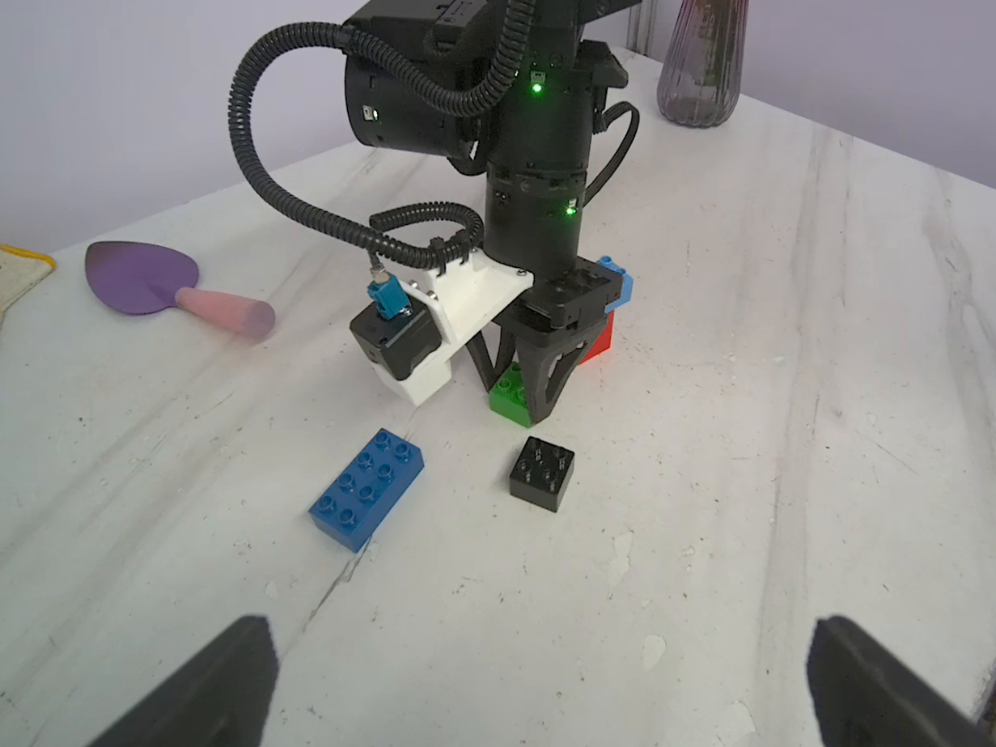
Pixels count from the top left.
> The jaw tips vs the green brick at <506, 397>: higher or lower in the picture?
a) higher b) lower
b) lower
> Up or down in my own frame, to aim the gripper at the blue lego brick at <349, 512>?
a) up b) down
b) down
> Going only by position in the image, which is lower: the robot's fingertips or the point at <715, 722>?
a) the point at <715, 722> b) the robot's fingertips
a) the point at <715, 722>
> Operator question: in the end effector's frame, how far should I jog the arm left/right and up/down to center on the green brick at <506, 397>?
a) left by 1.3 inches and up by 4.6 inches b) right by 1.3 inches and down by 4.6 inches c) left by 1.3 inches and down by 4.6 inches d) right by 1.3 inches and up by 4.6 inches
c) left by 1.3 inches and down by 4.6 inches
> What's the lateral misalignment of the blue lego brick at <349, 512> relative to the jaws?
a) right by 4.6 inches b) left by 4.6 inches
b) left by 4.6 inches
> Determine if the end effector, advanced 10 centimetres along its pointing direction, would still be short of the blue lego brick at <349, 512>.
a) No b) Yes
b) Yes
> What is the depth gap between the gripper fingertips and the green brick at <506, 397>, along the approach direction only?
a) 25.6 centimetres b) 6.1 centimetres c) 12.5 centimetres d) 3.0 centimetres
a) 25.6 centimetres
